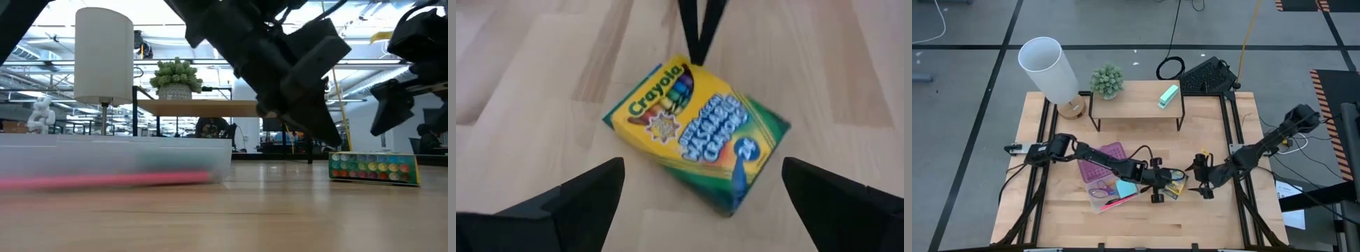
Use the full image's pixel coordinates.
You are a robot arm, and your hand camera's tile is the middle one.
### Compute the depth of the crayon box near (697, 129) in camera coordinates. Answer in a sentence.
The depth of the crayon box near (697, 129) is 14.6 cm.

